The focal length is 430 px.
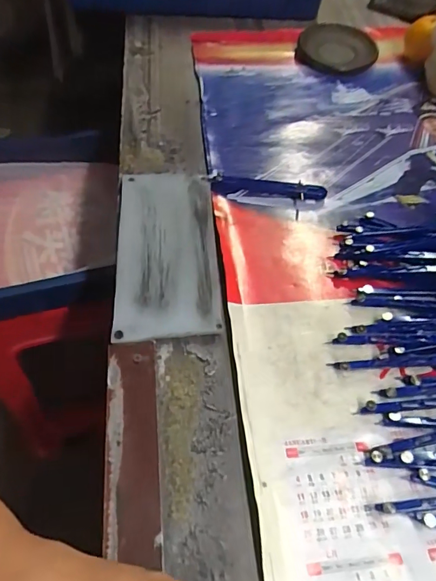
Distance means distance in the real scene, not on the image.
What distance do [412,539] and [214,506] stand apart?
132 mm

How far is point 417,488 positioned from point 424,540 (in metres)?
0.032

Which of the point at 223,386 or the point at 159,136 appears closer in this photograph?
the point at 223,386

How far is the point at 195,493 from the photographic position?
294 mm

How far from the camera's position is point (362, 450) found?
314mm

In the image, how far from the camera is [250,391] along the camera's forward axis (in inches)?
13.12

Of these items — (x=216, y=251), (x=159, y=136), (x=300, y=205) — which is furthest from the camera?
(x=159, y=136)

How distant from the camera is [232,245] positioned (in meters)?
0.416

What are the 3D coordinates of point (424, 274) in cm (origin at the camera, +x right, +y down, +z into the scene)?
(18.5, -1.4, 38.2)

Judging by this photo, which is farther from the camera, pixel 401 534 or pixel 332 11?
pixel 332 11

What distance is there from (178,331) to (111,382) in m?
0.067

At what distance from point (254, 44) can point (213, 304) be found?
1.552ft

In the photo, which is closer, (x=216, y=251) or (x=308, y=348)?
(x=308, y=348)

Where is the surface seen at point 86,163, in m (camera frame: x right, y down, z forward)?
(-0.219, -0.212, 0.709)

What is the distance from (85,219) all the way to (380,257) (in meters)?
0.448

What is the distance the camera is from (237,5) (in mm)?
712

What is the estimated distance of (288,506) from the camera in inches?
11.36

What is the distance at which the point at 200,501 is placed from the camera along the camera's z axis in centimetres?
29.1

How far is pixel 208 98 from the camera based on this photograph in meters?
0.557

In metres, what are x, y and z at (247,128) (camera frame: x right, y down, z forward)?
(0.036, -0.200, 0.526)

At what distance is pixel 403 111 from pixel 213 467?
503 millimetres

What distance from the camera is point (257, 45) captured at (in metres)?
0.643

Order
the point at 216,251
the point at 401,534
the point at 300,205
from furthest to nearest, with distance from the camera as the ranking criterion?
the point at 300,205
the point at 216,251
the point at 401,534
